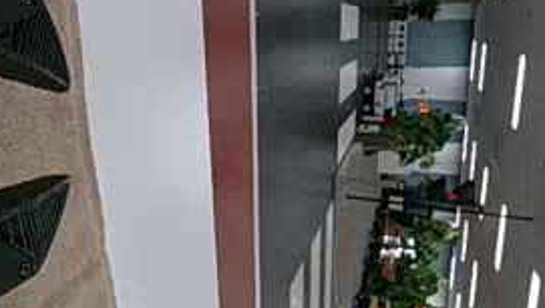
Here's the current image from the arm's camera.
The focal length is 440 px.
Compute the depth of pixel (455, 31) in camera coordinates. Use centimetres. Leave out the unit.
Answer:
1260.7
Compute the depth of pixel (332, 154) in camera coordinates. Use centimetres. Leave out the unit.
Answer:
653.8
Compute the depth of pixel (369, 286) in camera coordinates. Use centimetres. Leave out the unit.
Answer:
1033.8
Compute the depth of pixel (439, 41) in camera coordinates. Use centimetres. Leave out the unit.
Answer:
1271.0
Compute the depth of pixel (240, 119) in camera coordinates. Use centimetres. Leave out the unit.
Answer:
287.7
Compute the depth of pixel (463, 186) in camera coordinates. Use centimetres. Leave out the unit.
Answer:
641.8
